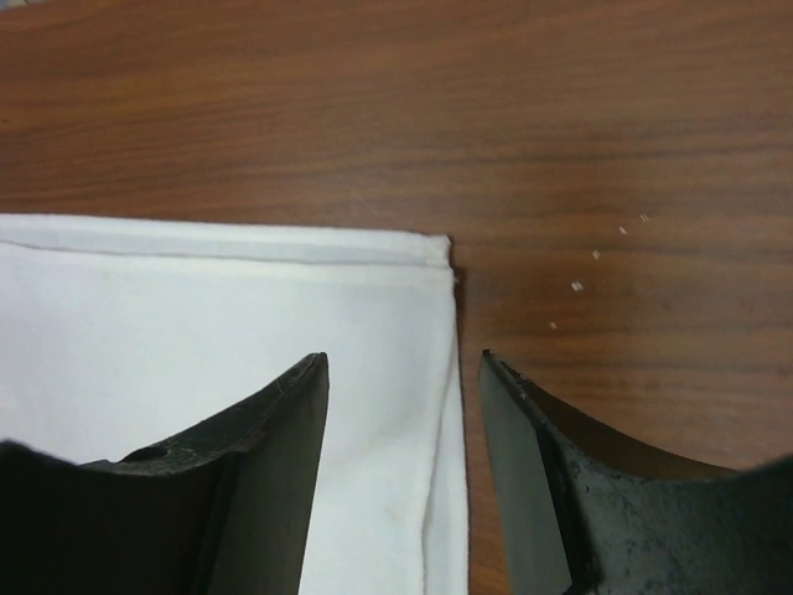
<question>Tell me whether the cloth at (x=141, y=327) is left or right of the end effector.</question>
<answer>left</answer>
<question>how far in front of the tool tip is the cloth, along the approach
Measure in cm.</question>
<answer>8.5</answer>
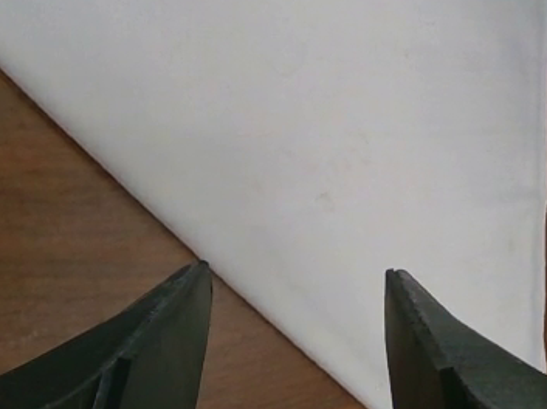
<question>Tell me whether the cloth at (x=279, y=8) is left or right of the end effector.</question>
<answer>left</answer>
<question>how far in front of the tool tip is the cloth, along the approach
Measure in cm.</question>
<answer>16.8</answer>
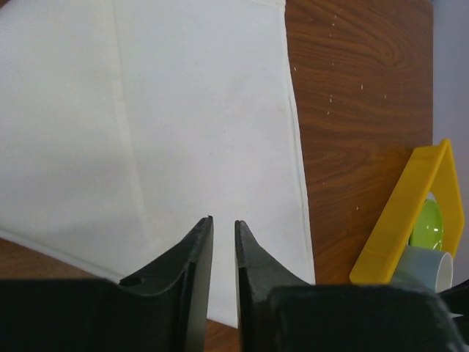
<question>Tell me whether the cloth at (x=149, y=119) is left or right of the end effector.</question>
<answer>left</answer>
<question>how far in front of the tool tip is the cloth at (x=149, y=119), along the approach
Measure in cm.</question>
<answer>11.1</answer>
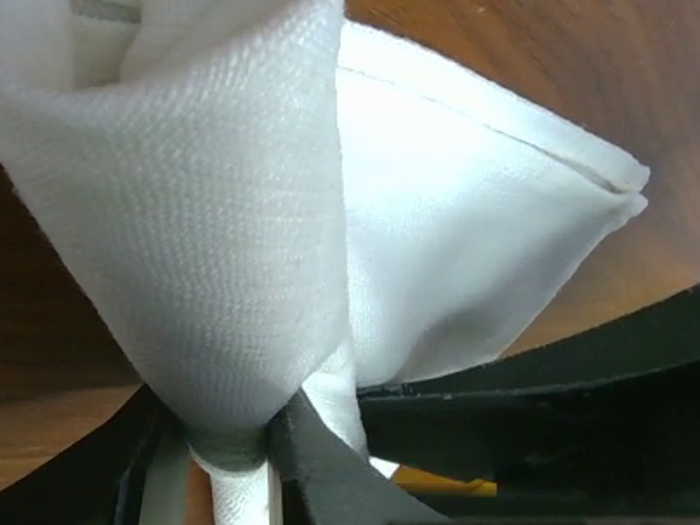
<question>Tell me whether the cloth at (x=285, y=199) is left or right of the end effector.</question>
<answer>right</answer>
